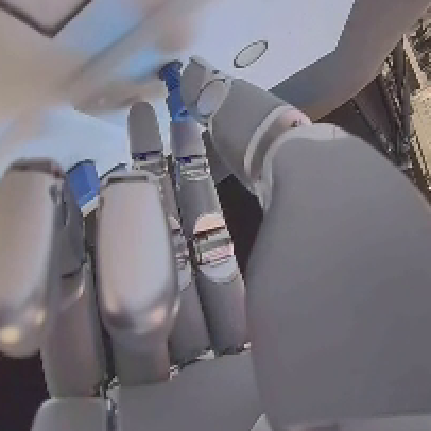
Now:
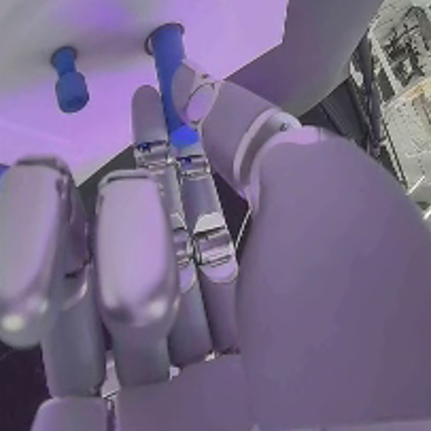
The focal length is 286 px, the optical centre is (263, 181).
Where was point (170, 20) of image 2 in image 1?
[259, 39]
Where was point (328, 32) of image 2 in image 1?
[372, 40]
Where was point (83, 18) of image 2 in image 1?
[193, 38]
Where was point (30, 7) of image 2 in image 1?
[153, 29]
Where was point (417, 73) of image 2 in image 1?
out of view
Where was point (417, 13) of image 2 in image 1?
out of view
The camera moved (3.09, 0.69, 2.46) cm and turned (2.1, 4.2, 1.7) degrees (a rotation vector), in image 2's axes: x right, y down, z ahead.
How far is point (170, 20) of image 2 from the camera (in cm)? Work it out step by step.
In image 1: (259, 39)
Lens distortion: too large to triangulate
Depth by eye ~ 13.4 cm
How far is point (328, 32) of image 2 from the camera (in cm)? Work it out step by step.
In image 1: (372, 40)
Lens distortion: too large to triangulate
Depth by eye ~ 29.7 cm
